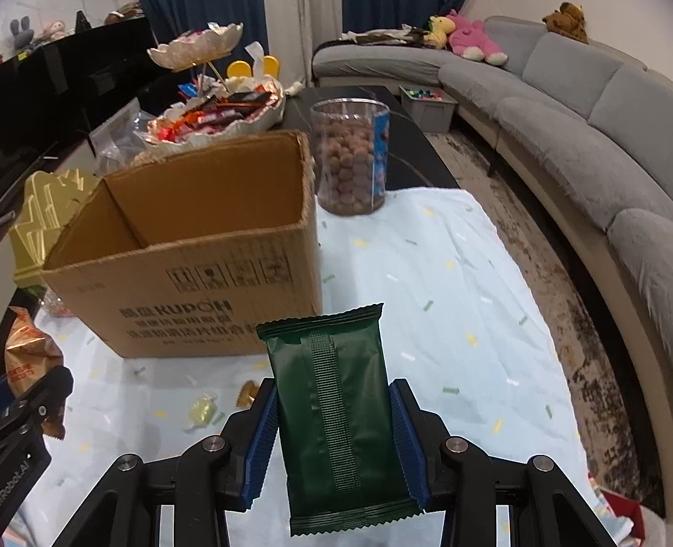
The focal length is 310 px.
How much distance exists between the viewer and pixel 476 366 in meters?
0.258

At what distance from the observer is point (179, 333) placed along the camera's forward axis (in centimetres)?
23.8

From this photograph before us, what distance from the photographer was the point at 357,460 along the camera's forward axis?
0.324ft

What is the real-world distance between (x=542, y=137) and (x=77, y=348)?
1223 millimetres

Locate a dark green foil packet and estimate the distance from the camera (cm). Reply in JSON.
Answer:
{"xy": [338, 409], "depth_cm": 10.7}

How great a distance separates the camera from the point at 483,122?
117.2 centimetres

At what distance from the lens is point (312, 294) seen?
0.214 m

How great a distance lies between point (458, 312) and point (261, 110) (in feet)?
1.439

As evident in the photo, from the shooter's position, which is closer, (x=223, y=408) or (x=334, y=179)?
(x=223, y=408)

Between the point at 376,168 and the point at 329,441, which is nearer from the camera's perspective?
the point at 329,441

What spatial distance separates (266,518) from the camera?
7.02 inches

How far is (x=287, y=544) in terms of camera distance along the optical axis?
0.163 meters

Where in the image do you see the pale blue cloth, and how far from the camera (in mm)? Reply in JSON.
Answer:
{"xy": [454, 320], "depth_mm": 293}

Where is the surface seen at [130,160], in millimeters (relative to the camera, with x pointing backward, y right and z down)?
(-469, -399, -233)

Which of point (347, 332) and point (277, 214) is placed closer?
point (347, 332)

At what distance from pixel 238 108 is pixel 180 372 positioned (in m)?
0.417

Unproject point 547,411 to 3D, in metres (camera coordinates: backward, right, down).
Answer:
(-0.219, 0.204, 0.125)

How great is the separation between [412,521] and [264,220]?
0.327m

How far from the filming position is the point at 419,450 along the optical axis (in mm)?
71
